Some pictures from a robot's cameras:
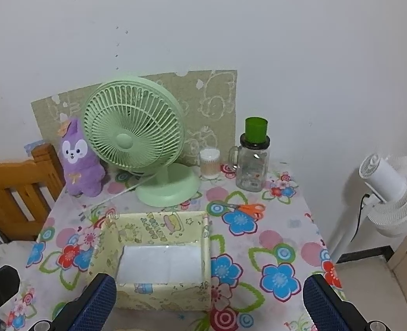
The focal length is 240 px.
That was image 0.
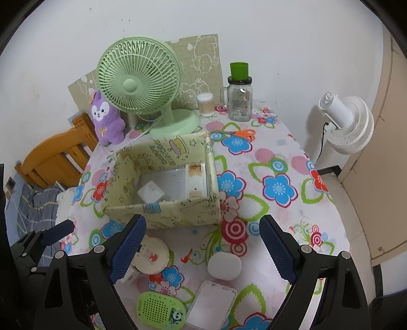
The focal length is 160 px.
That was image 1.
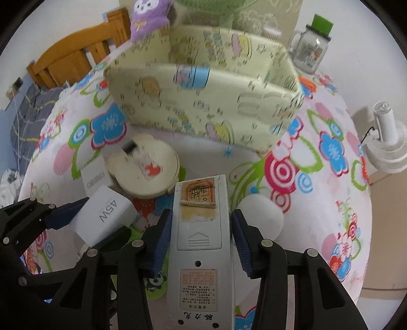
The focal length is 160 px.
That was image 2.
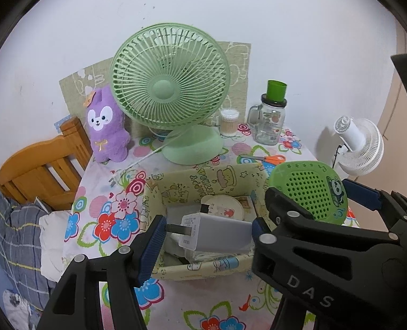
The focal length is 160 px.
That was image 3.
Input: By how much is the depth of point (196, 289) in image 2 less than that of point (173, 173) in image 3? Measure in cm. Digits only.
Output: 18.0
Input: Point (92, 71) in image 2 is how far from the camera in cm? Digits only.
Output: 28.3
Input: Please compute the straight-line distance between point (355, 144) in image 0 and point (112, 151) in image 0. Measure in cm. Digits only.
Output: 75.3
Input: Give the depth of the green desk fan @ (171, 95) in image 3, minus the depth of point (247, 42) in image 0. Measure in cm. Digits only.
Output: -29.8
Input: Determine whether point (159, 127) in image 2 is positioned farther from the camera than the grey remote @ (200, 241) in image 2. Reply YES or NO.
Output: YES
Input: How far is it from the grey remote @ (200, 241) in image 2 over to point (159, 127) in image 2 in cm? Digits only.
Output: 15.4
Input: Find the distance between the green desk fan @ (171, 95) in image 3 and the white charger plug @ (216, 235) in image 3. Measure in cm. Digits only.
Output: 22.9
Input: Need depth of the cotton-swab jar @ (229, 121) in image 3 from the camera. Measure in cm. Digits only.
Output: 46.3
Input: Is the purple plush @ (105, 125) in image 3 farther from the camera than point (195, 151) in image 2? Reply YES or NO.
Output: YES
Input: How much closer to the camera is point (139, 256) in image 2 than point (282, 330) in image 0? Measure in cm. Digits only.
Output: 24.8
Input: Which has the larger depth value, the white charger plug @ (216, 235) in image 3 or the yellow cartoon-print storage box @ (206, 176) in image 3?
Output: yellow cartoon-print storage box
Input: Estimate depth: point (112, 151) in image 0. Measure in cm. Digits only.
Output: 46.2
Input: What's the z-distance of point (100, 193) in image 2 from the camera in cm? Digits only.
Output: 12.6
